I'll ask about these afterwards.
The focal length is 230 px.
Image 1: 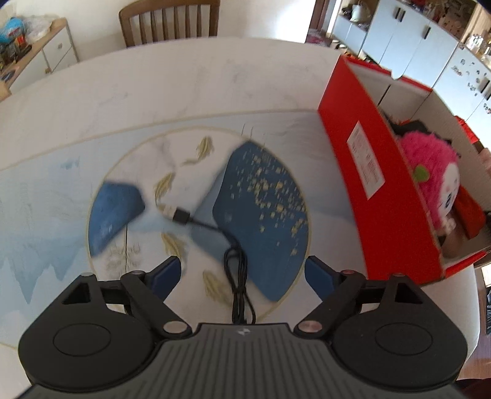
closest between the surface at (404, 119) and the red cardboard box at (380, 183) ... the red cardboard box at (380, 183)
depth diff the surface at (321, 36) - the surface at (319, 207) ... 1994 millimeters
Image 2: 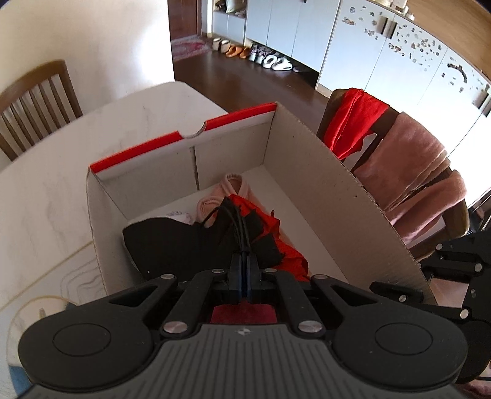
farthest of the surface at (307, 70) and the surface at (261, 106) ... the surface at (307, 70)
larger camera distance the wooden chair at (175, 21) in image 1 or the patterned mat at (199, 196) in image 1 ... the wooden chair
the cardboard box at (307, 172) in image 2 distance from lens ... 238 millimeters
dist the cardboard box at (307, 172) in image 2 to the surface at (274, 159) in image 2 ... 61 millimeters
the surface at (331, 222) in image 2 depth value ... 234 millimeters
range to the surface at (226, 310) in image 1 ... 191 millimeters
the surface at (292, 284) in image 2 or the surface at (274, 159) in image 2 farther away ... the surface at (274, 159) in image 2
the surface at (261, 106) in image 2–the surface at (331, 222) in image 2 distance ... 143 millimeters
